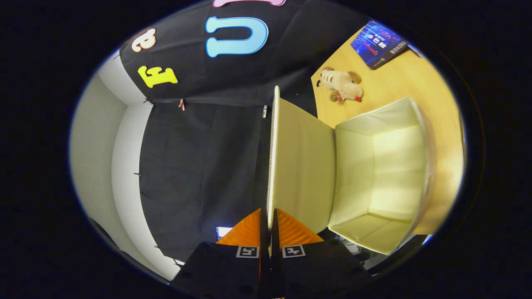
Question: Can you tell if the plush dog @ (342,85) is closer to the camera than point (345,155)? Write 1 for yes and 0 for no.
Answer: 0

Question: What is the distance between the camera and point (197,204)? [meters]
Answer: 0.828 meters

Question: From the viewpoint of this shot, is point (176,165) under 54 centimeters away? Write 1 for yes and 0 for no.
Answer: 0

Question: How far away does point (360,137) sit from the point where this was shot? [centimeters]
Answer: 29.1 centimeters

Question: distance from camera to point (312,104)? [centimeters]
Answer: 101.7 centimeters

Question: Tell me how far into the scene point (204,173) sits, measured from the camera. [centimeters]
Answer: 89.0 centimeters

